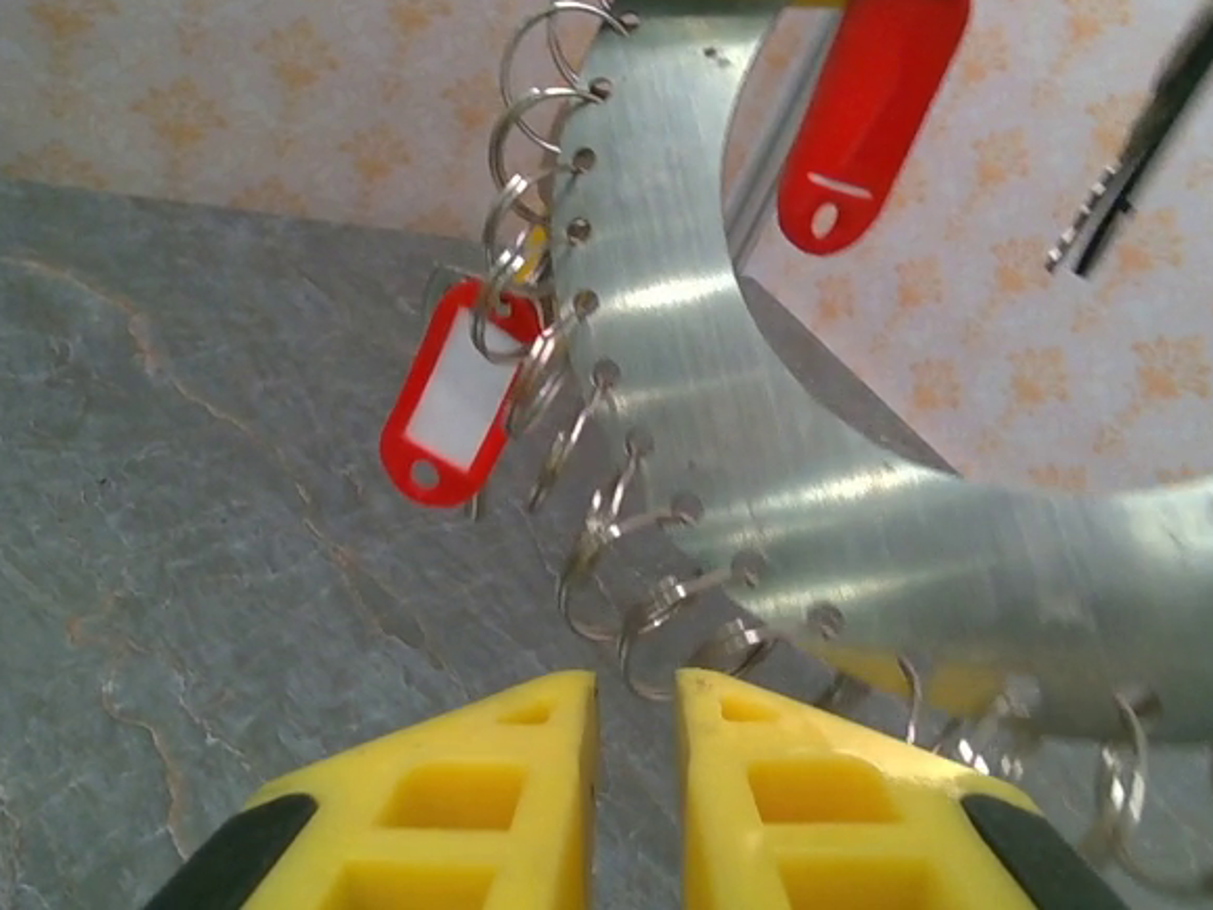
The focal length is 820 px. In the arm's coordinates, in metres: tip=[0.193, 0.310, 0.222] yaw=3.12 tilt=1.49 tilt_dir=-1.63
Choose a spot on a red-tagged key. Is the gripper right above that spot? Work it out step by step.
Red-tagged key: pixel (906, 19)
Where the gripper would land: below the image
Error right in the image ≈ 0.012 m
Error up in the image ≈ 0.067 m
Image right, in the arm's axes = (cos(yaw), sin(yaw)) = (cos(3.12), sin(3.12)) = (-1.000, 0.022)
Image up, in the arm's axes = (-sin(yaw), cos(yaw)) = (-0.022, -1.000)
Move = error right * image right + error up * image up = 0.012 * (-1.000, 0.022) + 0.067 * (-0.022, -1.000) = (-0.013, -0.067) m
Goal = tip + move = (0.193, 0.310) + (-0.013, -0.067) = (0.180, 0.243) m
Distance to move = sqrt((-0.013)^2 + (-0.067)^2) = 0.068 m
Lined up (within 0.02 m)? 0.068 >= 0.02, so no
